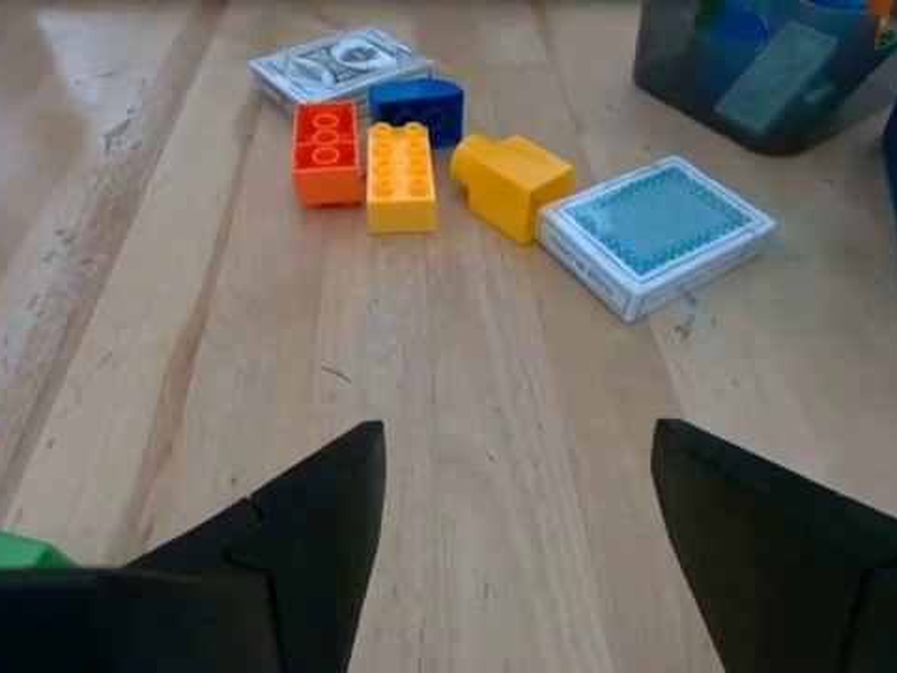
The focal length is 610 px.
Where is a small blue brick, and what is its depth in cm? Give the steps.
Location: (425, 101)
Edges: (370, 113), (462, 113)
Size in pixels = 462 - 370 = 92 px
True size ≈ 5.0 cm
Depth = focal length × true size / size in pixels = 610 × 5.0 / 92 = 33.2 cm
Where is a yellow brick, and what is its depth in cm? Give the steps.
Location: (400, 202)
Edges: (369, 179), (432, 176)
Size in pixels = √((432 - 369)² + (179 - 176)²) = 63 px
True size ≈ 3.0 cm
Depth = focal length × true size / size in pixels = 610 × 3.0 / 63 = 29.0 cm
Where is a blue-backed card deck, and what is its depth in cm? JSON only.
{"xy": [656, 230], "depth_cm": 27.2}
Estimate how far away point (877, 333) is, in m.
0.261
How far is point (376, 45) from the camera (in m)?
0.376
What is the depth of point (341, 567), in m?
0.079
